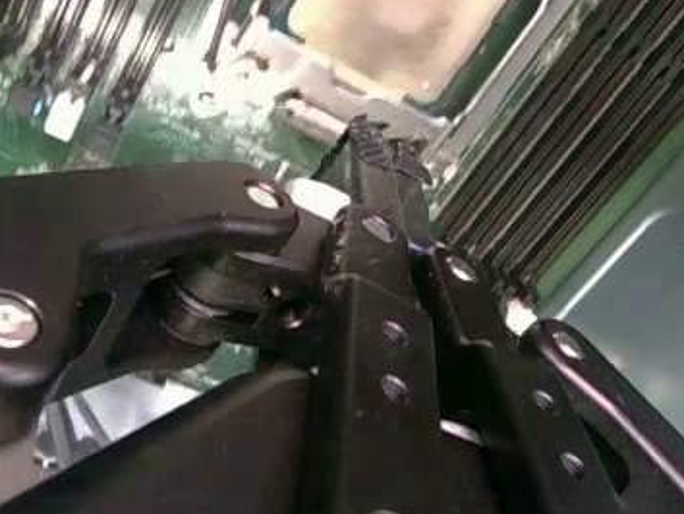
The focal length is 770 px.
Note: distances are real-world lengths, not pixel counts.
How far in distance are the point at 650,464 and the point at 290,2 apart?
0.408ft

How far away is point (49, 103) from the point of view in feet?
0.587

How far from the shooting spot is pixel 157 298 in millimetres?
108

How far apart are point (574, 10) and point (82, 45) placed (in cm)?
12.0

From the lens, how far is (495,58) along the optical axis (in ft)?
0.617

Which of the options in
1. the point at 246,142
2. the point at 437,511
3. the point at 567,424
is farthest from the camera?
the point at 246,142

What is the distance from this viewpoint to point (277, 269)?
112 millimetres

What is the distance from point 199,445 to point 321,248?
0.056 meters

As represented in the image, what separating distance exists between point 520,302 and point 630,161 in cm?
4.9

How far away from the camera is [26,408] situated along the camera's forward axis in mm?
68

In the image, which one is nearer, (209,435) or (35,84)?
(209,435)

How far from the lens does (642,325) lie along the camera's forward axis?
0.661 ft

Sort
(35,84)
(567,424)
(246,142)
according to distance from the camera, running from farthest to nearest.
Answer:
1. (246,142)
2. (35,84)
3. (567,424)

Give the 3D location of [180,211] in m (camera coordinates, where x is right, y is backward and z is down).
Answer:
(-0.021, -0.099, -0.006)

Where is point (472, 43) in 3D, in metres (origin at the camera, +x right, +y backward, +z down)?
(0.031, -0.184, -0.052)

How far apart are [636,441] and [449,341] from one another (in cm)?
2.9

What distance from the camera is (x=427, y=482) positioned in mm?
73

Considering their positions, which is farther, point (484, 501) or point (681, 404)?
point (681, 404)

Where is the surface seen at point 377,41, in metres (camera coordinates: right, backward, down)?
(0.008, -0.181, -0.051)

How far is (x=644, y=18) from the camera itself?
18.7cm

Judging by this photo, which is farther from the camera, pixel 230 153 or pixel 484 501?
pixel 230 153

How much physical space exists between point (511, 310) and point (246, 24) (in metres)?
0.108

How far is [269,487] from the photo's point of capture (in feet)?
0.233
